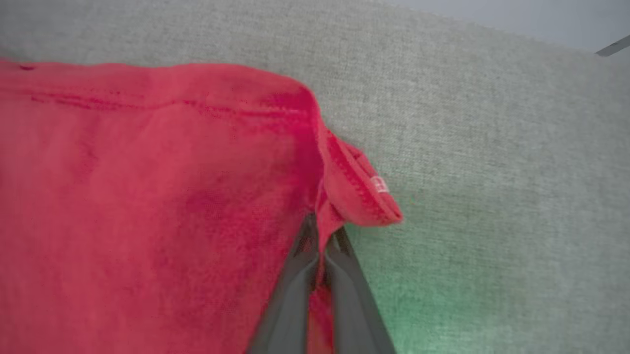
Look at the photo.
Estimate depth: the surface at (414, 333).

Estimated at 11.2 centimetres.

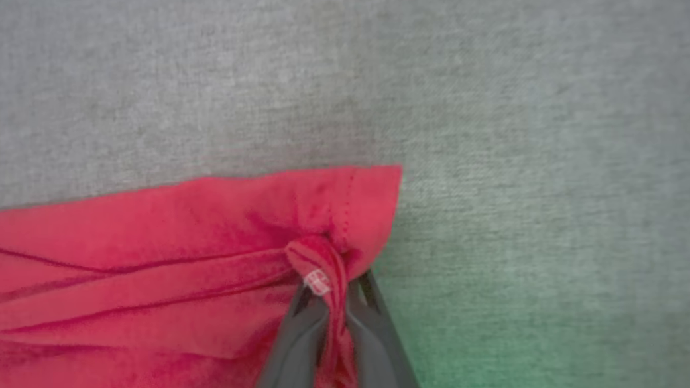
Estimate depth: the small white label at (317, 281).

Estimated at 7.8 centimetres.

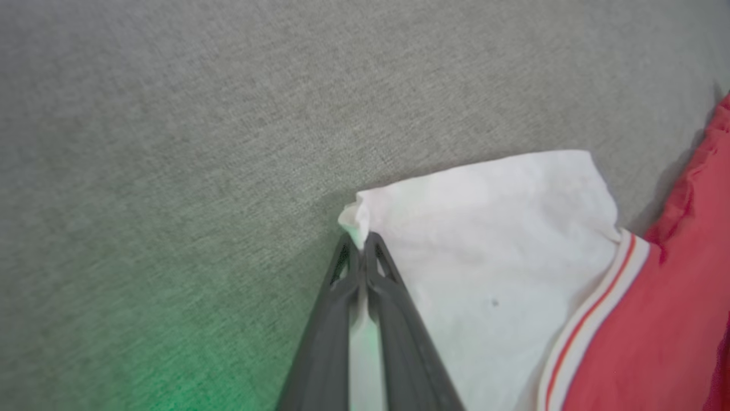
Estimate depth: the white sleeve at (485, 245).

Estimated at 12.5 centimetres.

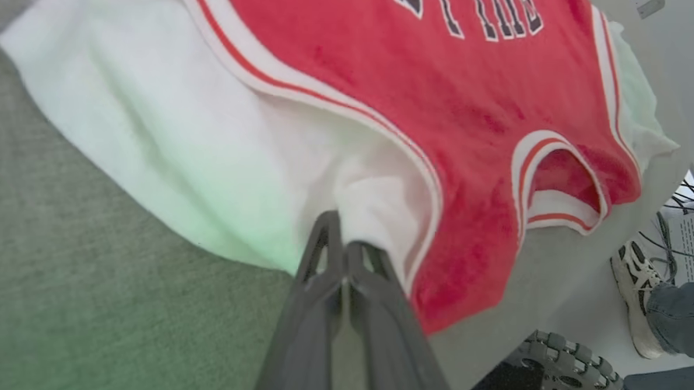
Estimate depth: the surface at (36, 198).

Estimated at 9.7 centimetres.

